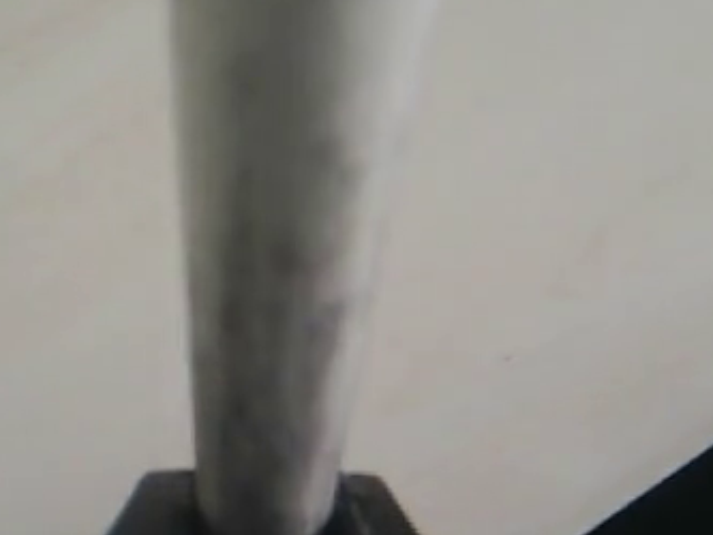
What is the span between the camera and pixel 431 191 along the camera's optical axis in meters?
0.223

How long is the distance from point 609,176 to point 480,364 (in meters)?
0.051

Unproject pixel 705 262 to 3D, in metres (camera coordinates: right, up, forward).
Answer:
(0.083, 0.001, 0.262)

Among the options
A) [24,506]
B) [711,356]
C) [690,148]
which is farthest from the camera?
[711,356]

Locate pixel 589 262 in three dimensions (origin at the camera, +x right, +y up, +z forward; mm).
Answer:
(53, 1, 248)

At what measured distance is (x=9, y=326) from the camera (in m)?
0.199

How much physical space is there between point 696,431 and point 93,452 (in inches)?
6.29

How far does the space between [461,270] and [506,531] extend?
0.080 m

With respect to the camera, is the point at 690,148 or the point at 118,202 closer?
the point at 118,202

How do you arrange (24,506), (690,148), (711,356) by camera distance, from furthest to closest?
(711,356)
(690,148)
(24,506)

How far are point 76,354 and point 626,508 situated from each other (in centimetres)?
15.8

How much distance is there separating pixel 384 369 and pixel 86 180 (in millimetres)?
83

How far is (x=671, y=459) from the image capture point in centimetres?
28.8

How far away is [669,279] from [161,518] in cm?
18.6

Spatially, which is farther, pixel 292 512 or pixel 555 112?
pixel 555 112

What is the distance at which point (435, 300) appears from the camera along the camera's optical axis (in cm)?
23.6

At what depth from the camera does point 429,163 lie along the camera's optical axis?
0.220 m

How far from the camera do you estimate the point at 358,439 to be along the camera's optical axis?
0.245 metres

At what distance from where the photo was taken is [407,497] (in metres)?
0.259

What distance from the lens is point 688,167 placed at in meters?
0.247

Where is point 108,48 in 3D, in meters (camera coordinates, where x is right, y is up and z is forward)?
(-0.044, 0.039, 0.184)

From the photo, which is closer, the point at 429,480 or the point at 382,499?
the point at 382,499

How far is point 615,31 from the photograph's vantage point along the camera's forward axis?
0.224 meters
